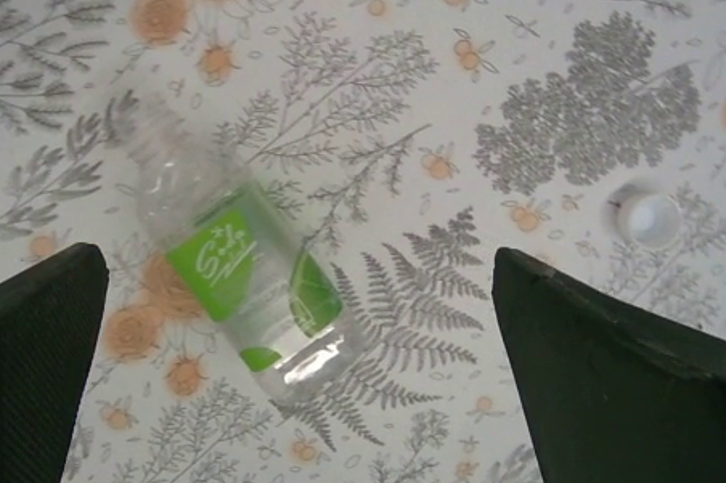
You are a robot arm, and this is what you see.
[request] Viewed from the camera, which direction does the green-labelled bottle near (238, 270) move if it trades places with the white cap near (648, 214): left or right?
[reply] right
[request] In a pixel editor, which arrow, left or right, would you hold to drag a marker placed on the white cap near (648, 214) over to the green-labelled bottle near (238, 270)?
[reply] left
